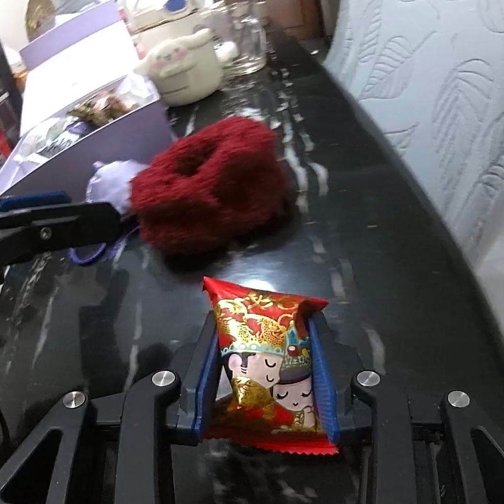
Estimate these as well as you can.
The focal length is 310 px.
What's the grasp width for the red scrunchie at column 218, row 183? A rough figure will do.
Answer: I'd estimate 9 cm.
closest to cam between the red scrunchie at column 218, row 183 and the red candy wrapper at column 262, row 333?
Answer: Going with the red candy wrapper.
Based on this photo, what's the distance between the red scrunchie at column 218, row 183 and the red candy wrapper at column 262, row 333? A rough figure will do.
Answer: Around 9 cm.
